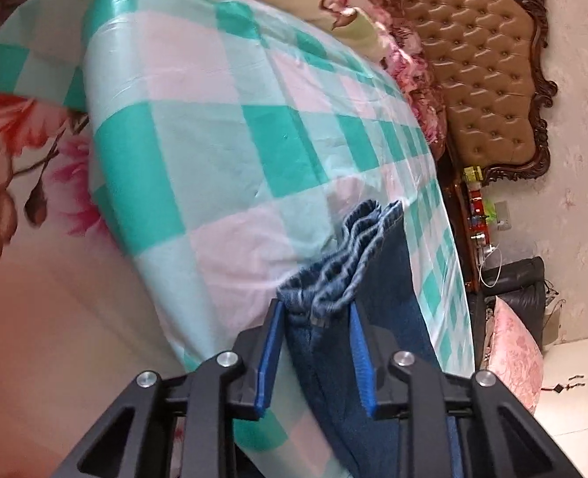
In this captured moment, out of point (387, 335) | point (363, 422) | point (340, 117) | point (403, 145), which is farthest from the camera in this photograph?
point (403, 145)

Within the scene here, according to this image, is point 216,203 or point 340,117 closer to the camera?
point 216,203

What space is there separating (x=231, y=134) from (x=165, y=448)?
14.1 cm

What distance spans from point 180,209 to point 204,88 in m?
0.070

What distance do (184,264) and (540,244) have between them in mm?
1851

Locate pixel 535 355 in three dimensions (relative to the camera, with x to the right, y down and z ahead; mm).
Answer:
(1167, 580, 849)

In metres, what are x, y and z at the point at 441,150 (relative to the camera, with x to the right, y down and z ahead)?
(0.635, -0.387, 1.022)

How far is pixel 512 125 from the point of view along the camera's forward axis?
982 mm

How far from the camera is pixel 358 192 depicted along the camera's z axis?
0.229 metres

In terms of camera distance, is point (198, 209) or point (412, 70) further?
point (412, 70)

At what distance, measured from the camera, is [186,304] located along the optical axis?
0.103 metres

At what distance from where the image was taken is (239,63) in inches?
5.90

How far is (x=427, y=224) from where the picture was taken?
16.72 inches

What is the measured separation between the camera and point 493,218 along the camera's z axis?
122.9 cm

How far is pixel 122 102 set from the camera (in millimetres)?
91

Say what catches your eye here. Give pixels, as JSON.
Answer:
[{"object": "blue denim pants", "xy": [363, 286]}]

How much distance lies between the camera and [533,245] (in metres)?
1.188

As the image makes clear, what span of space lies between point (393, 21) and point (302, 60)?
1.034m
